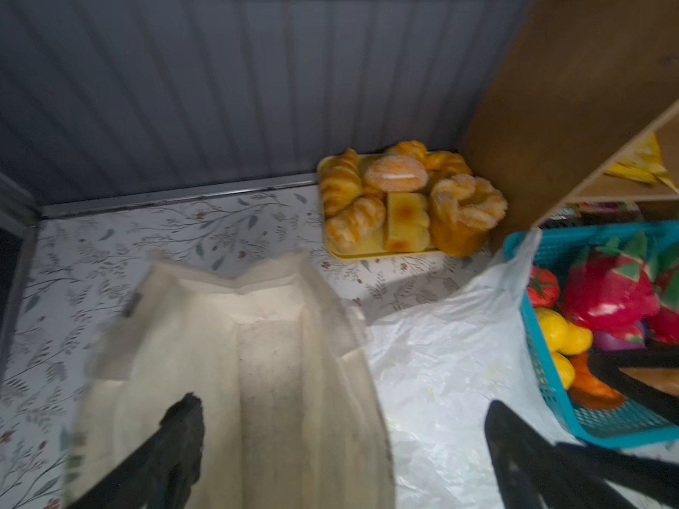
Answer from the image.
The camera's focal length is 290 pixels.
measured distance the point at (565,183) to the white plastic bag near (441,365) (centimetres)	28
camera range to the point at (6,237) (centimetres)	49
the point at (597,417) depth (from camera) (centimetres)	38
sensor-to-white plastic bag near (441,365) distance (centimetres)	36
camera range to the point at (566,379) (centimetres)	39
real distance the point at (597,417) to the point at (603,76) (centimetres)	40
